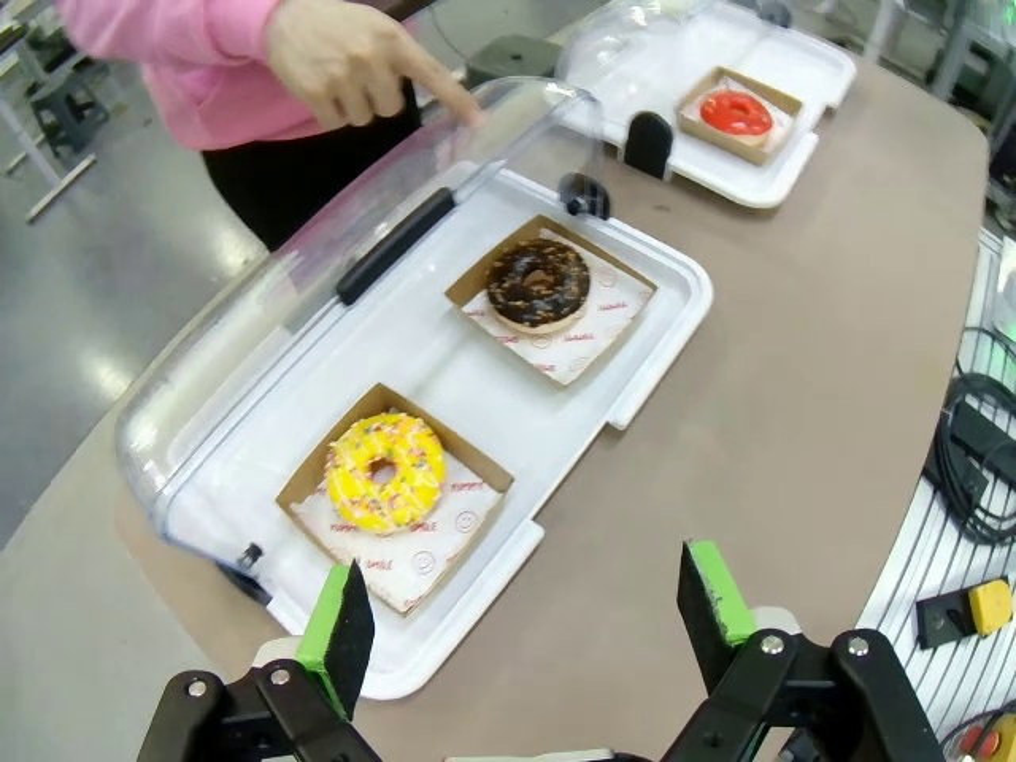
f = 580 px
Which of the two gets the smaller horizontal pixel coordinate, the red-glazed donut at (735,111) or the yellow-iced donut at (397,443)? the yellow-iced donut
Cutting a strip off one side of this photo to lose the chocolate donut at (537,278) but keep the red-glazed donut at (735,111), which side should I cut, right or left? left
